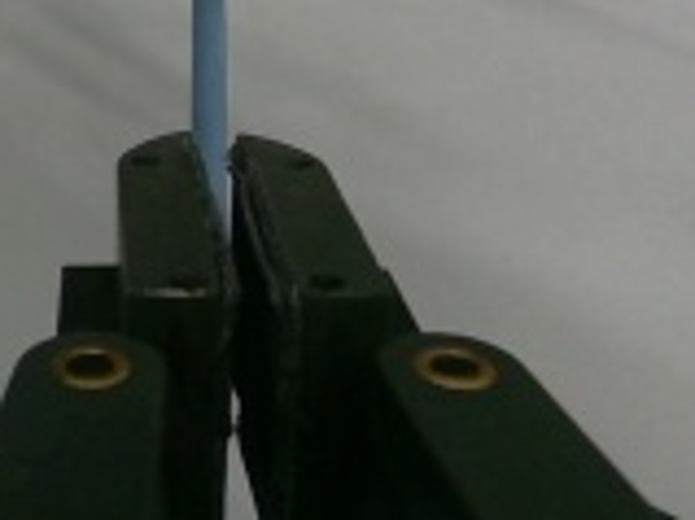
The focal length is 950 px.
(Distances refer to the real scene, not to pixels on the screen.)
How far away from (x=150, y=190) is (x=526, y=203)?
118mm

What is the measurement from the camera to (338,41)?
0.208 metres

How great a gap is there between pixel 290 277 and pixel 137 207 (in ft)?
0.061

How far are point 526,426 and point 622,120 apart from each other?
155 millimetres

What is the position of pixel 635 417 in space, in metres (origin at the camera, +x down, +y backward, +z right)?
(0.026, -0.180, 0.047)

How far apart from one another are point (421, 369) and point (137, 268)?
0.024m

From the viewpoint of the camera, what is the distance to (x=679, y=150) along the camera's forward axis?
21.1 cm

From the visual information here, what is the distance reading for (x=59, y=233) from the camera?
0.173 m

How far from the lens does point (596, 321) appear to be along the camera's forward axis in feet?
0.617

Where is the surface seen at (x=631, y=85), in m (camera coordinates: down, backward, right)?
(-0.038, -0.217, 0.059)

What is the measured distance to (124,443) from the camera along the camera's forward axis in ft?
0.202

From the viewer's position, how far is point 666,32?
22.7cm

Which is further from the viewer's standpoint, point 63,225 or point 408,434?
point 63,225

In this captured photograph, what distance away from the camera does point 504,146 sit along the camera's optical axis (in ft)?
0.665

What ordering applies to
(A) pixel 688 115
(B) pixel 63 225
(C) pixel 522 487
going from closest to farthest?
(C) pixel 522 487 < (B) pixel 63 225 < (A) pixel 688 115

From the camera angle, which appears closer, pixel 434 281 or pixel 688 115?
pixel 434 281

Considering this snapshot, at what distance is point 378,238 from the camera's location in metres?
0.187
